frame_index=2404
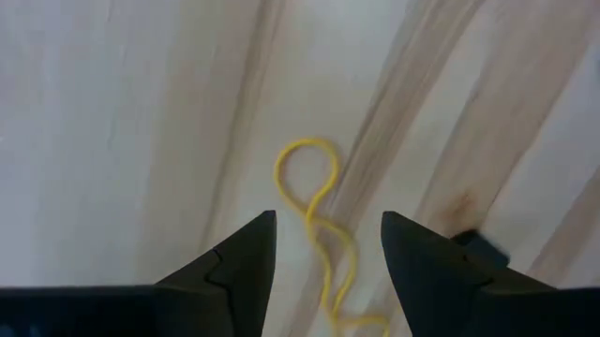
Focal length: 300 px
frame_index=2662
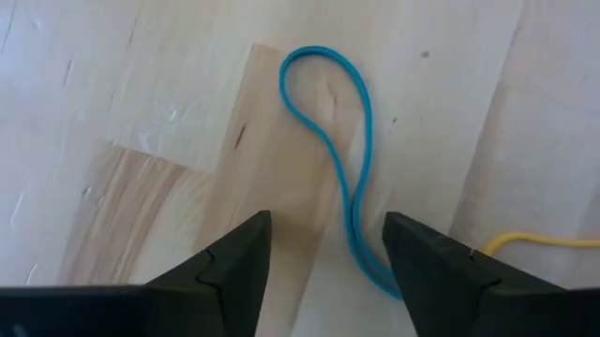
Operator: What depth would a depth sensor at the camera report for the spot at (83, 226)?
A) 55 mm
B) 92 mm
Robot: B
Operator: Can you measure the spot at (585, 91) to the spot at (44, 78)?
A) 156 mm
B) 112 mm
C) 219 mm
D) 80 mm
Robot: A
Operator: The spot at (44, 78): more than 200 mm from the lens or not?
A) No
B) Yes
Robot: A
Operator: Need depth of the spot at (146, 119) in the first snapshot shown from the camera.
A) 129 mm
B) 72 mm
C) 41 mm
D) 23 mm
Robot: A
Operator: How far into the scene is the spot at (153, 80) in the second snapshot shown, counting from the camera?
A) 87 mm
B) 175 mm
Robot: A
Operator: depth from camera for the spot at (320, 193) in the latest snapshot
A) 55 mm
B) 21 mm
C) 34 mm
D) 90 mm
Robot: D
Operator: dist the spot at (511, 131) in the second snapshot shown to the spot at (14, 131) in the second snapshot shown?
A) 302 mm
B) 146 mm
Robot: B
